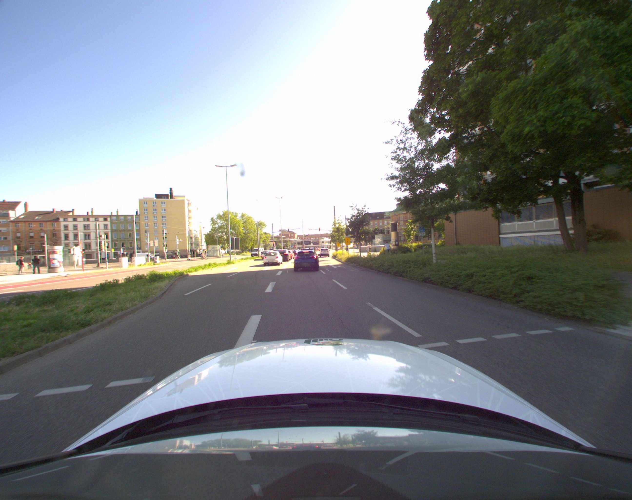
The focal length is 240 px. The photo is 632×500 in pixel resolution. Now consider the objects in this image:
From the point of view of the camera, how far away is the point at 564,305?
4596 millimetres

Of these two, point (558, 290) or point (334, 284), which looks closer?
point (558, 290)

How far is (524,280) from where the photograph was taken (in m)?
5.70

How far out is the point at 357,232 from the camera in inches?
839

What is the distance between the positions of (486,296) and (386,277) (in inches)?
219

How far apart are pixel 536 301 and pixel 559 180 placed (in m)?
13.3

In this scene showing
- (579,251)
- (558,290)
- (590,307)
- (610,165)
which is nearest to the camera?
(590,307)

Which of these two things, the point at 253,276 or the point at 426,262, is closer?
the point at 426,262

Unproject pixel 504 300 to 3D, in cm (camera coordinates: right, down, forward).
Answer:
(460, 127, 591)

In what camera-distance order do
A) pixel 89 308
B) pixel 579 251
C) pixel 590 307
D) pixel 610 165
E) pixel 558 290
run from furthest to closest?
pixel 579 251 > pixel 610 165 > pixel 89 308 > pixel 558 290 > pixel 590 307

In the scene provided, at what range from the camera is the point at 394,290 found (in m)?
8.34

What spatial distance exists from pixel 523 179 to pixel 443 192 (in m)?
9.77

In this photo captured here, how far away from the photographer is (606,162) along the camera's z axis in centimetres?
797

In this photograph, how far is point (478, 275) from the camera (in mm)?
6750

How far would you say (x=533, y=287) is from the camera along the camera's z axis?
17.7 ft

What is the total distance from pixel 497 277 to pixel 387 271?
6764 millimetres

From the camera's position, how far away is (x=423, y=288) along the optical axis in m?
8.70

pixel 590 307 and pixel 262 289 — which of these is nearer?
pixel 590 307

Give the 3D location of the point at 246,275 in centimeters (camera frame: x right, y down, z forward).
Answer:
(-470, 166, 1511)

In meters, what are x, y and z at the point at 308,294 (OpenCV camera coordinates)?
(-0.41, 1.56, 8.16)

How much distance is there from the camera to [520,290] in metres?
5.64

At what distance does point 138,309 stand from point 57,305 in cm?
304

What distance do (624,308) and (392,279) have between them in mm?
6947
